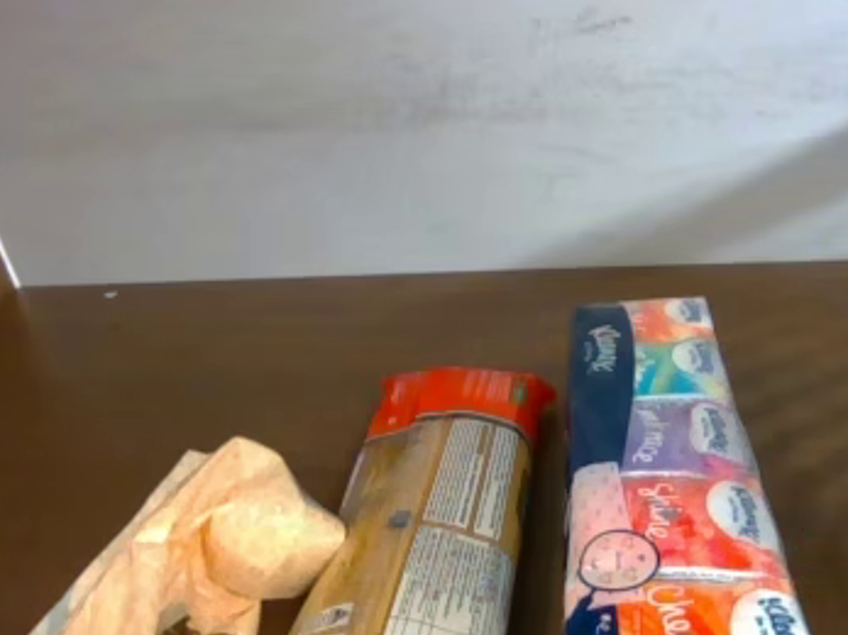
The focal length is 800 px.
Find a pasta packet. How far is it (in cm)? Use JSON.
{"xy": [414, 592], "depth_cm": 28.8}
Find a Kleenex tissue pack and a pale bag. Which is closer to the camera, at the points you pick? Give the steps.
Kleenex tissue pack: at (680, 565), depth ≈ 25.7 cm
Pale bag: at (182, 616), depth ≈ 30.9 cm
Depths: 25.7 < 30.9
Closer to the camera: Kleenex tissue pack
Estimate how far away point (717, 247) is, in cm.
59.0
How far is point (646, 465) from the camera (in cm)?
30.5
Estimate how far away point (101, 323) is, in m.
0.612
